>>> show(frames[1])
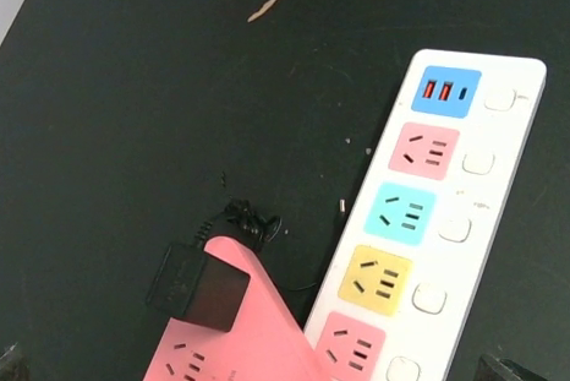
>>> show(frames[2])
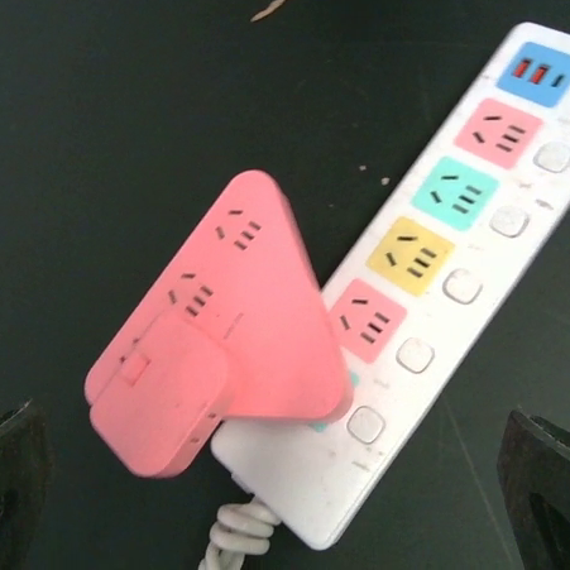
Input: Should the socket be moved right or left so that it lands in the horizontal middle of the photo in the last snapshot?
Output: left
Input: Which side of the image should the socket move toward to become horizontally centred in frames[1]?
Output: left
